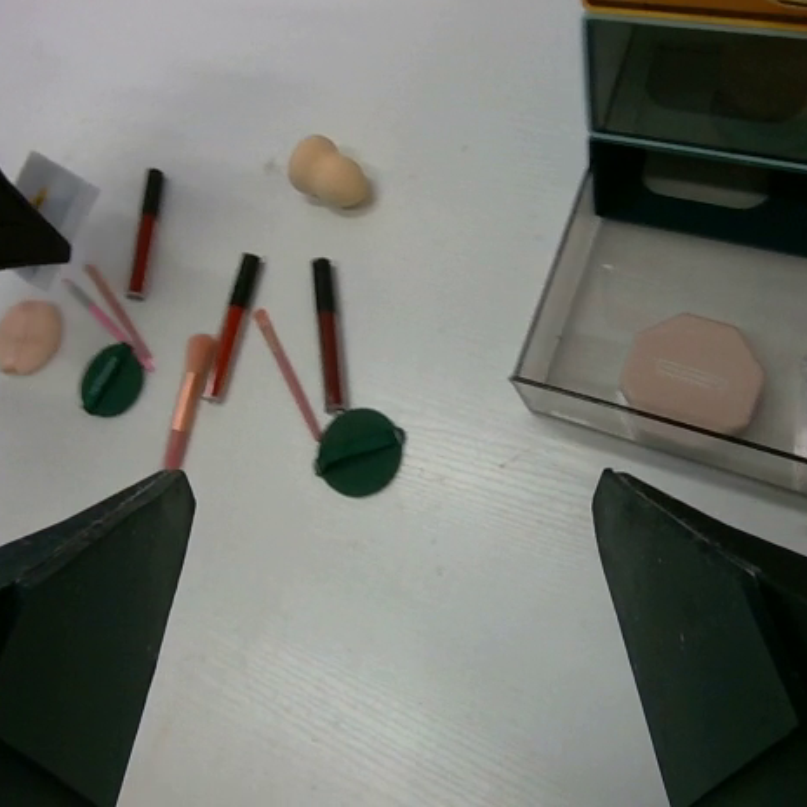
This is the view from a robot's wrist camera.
Work out the vector from the gripper's fingertips to the beige sponge, giving x, y, z in centimetres along the camera axes x right, y down, z forward. -> (-4.0, -15.8, 28.9)
